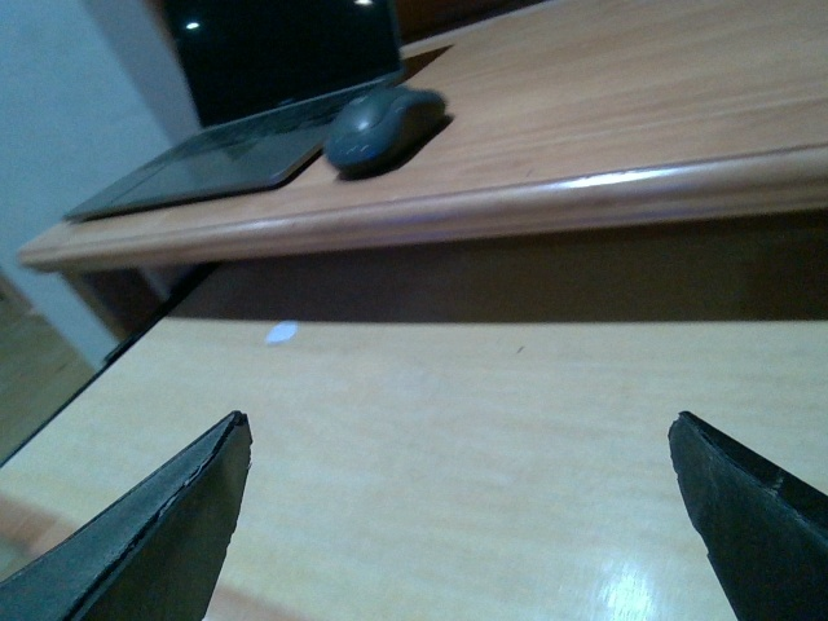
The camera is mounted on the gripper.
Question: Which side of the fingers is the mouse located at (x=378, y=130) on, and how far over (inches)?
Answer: Left by 1.2 inches

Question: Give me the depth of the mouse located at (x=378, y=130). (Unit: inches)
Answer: About 12.2 inches

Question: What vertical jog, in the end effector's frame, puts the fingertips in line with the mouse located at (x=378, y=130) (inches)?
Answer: Up by 0.5 inches

